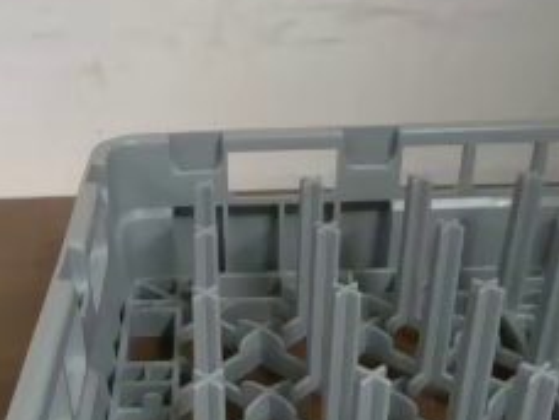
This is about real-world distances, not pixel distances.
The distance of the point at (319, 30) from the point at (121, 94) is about 154 mm.
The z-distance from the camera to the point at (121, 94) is 603 mm.
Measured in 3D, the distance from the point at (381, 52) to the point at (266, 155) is 187 mm.
